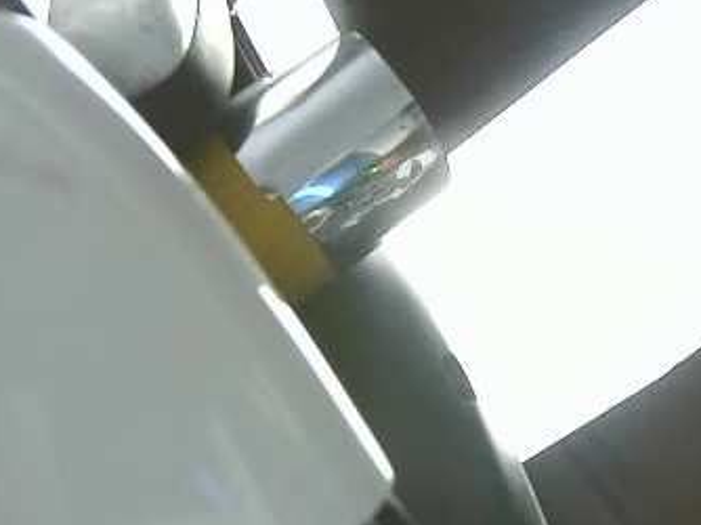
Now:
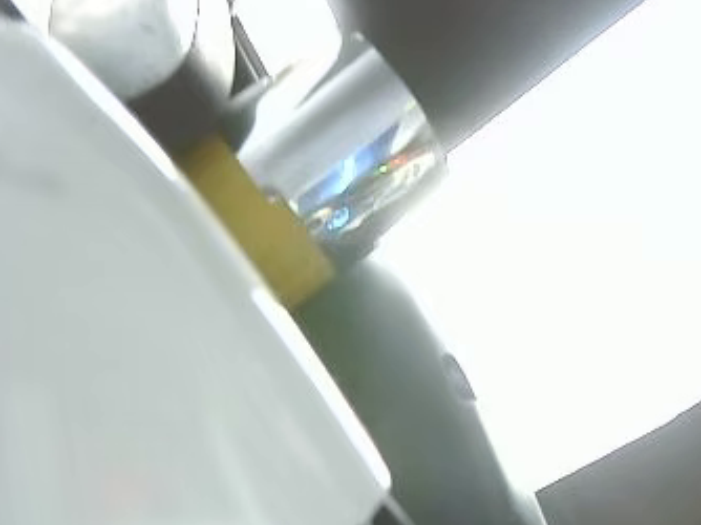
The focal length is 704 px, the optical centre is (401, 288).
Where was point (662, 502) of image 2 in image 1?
[693, 450]
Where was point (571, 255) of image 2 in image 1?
[533, 209]
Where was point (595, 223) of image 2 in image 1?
[553, 174]
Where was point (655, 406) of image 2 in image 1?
[648, 357]
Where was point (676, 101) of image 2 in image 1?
[624, 37]
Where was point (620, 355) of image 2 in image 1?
[601, 308]
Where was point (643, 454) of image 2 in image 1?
[671, 403]
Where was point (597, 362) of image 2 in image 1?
[577, 317]
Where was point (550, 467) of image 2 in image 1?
[544, 426]
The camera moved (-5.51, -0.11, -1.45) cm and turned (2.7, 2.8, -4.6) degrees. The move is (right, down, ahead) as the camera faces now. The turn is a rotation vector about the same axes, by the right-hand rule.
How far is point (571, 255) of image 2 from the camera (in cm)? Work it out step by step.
Same point in image 1: (533, 209)
Lens distortion: small
With the camera's turn undone = (533, 209) rotated by (-2.7, -2.8, 4.6) degrees = (502, 252)
Disparity in x = 502 − 571 = -69 px
Pixels from centre = 502 − 401 = 101 px
Depth = (focal length × move right − pixels from centre × move ahead) ÷ disparity = (704 × (-5.51) − 101 × (-1.45)) ÷ (-69) = (-3879.04 − (-146.45)) ÷ (-69) = -3732.59 ÷ (-69) = 54.1 cm
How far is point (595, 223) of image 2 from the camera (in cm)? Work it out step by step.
Same point in image 1: (553, 174)
Lens distortion: small
With the camera's turn undone = (553, 174) rotated by (-2.7, -2.8, 4.6) degrees = (524, 220)
Disparity in x = 524 − 595 = -71 px
Pixels from centre = 524 − 401 = 123 px
Depth = (focal length × move right − pixels from centre × move ahead) ÷ disparity = (704 × (-5.51) − 123 × (-1.45)) ÷ (-71) = (-3879.04 − (-178.35)) ÷ (-71) = -3700.69 ÷ (-71) = 52.1 cm
